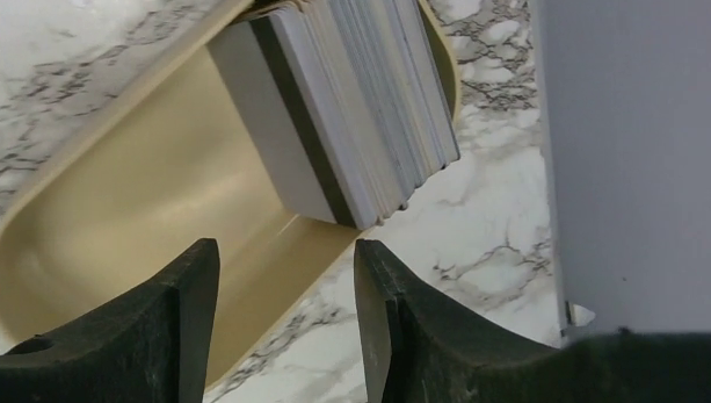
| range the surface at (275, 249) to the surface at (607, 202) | 9.1 in |
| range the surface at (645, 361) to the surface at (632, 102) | 11.7 in |
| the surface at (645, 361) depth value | 1.4 in |
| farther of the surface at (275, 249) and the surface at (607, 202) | The surface at (607, 202) |
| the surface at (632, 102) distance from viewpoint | 11.5 in |
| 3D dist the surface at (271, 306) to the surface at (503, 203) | 6.4 in |
